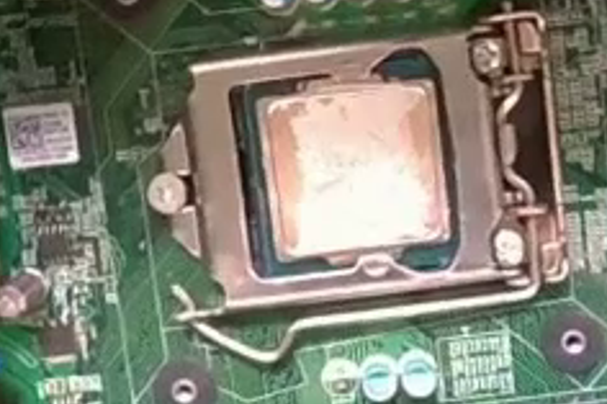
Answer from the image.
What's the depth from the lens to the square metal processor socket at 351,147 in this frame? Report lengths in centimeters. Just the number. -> 18.6
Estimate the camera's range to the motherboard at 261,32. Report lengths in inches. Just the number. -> 7.3
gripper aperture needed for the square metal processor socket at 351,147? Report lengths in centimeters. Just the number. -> 3.2
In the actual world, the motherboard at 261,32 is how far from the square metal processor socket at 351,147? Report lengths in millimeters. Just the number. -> 27
